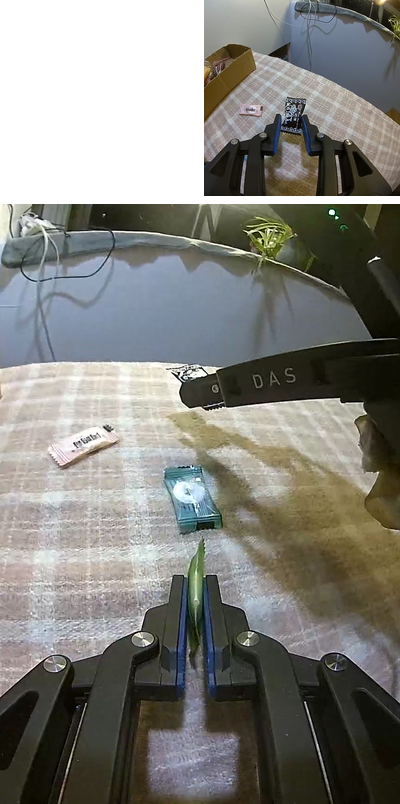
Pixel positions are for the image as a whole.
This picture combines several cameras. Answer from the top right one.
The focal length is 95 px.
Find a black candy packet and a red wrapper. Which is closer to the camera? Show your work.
Black candy packet: pixel (294, 114), depth ≈ 12.1 cm
Red wrapper: pixel (217, 67), depth ≈ 16.8 cm
Depths: 12.1 < 16.8
Answer: black candy packet
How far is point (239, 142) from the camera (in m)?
0.065
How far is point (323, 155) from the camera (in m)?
0.053
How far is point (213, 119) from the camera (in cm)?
15.0
